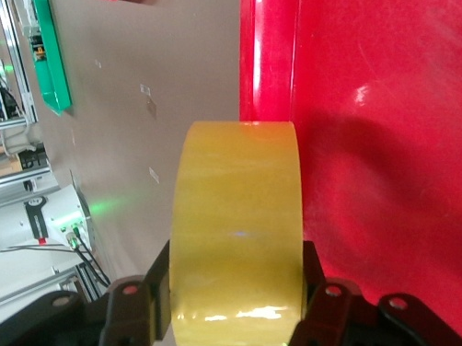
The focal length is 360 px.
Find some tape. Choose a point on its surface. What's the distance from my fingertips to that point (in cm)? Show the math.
Where the fingertips would meet: pixel (242, 259), depth ≈ 16.4 cm
Tape: pixel (236, 241), depth ≈ 12.8 cm
Ahead = object depth − fingertip depth = 12.8 − 16.4 = -3.6 cm
Right of the fingertips ≈ 0.0 cm
Down from the fingertips ≈ -2.0 cm
Distance = √(ahead² + right² + down²) = √((-3.6)² + 0.0² + (-2.0)²) = 4.1 cm
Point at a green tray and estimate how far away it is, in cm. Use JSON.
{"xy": [56, 94], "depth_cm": 87.5}
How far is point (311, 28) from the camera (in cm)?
21.9
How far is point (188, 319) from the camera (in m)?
0.125
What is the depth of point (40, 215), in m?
1.052
